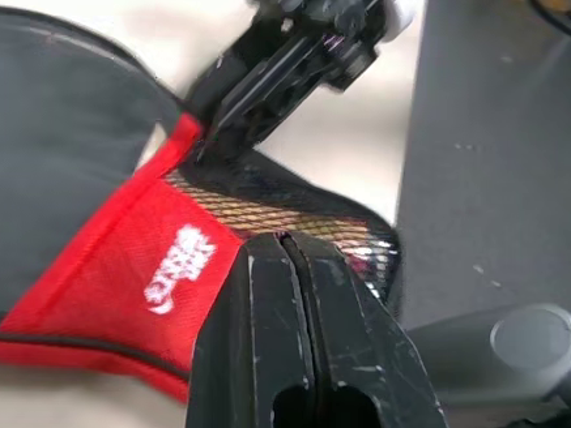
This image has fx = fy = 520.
camera-to-point x=144, y=42 distance:
0.282 meters.
point x=150, y=352 camera distance:
0.172 meters.
depth order point x=520, y=332 vs point x=309, y=58 - farther:
Point x=520, y=332.
point x=328, y=188 z distance from camera:
0.243 meters.
depth to point x=99, y=13:
0.287 meters.
depth to point x=350, y=176:
0.252 meters.
